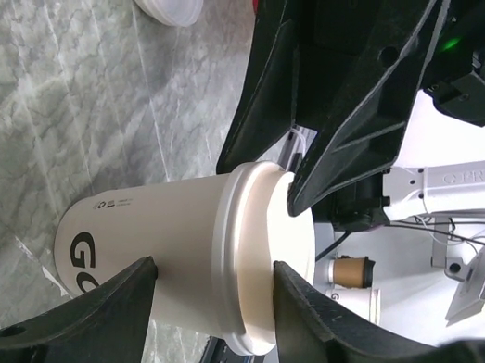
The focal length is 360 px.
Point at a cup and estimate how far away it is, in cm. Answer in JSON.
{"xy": [214, 231], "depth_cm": 13.5}
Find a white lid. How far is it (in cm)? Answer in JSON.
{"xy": [173, 13], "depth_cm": 26.2}
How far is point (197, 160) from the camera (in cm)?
32.7
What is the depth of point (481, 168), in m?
0.43
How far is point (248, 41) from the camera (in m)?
0.43
